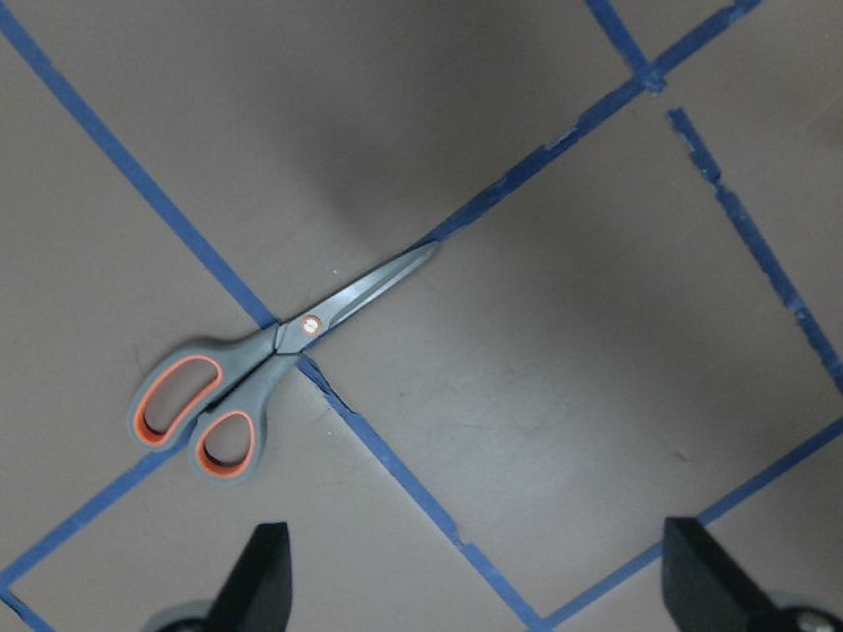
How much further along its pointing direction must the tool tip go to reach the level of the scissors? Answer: 18.5 cm
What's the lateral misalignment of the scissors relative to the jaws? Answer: Left: 13.1 cm
